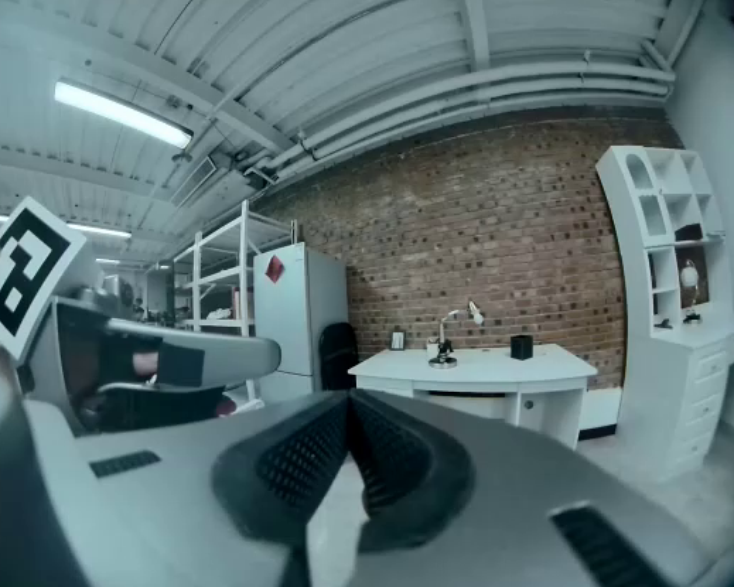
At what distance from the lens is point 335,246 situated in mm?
1891

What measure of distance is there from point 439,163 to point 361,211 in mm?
759

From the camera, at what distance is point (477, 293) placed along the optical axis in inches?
55.56

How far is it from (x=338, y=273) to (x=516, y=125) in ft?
6.177

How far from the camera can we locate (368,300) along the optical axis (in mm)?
1747

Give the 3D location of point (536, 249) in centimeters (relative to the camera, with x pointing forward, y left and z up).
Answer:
(124.5, -115.1, 28.4)

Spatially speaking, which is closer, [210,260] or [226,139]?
[226,139]

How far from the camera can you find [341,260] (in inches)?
67.96

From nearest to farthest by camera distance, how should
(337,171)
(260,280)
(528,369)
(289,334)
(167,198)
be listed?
(528,369)
(289,334)
(260,280)
(337,171)
(167,198)

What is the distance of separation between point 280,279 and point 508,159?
187.2 centimetres

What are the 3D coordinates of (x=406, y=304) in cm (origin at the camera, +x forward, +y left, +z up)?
(161.8, -30.1, -8.6)

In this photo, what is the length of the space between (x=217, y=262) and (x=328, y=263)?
6.920 ft

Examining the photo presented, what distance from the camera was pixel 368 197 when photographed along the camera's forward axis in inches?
69.61

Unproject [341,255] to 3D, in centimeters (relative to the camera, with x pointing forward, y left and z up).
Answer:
(186.5, 22.3, 33.9)

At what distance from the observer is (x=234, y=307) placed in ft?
4.900

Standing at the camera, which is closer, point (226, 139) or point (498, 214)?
point (498, 214)

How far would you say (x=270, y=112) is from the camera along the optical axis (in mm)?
1516

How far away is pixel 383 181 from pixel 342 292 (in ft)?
3.311

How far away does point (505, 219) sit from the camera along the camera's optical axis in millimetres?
1328

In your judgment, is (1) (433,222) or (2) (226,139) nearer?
(1) (433,222)

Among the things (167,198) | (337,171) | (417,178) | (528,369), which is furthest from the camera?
(167,198)

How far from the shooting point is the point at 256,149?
6.176 feet

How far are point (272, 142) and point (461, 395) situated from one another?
8.800 feet
